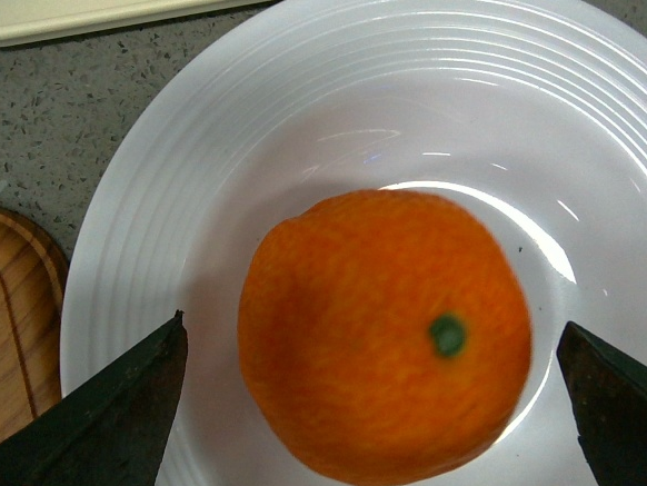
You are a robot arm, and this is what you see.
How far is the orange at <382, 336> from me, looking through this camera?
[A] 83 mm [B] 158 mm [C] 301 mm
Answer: [A] 83 mm
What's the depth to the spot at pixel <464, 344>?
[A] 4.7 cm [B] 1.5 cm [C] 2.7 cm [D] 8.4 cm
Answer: [D] 8.4 cm
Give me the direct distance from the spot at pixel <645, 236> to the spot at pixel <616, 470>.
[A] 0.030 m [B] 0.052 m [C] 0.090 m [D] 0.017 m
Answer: [C] 0.090 m
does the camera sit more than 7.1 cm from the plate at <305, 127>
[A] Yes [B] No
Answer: [A] Yes
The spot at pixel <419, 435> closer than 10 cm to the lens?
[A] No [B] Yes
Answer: [B] Yes
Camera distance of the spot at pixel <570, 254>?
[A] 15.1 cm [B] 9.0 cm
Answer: [A] 15.1 cm
